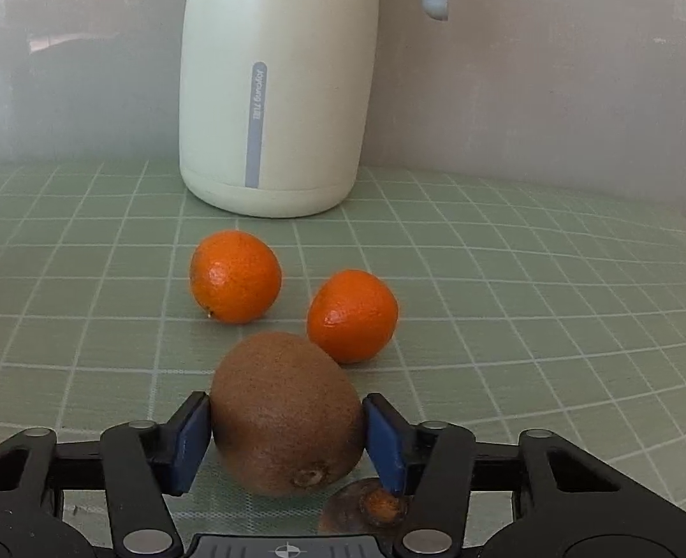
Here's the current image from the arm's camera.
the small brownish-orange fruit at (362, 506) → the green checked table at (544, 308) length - 19.4 cm.
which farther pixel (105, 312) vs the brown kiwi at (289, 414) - Pixel (105, 312).
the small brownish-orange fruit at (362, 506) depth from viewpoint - 12.2 cm.
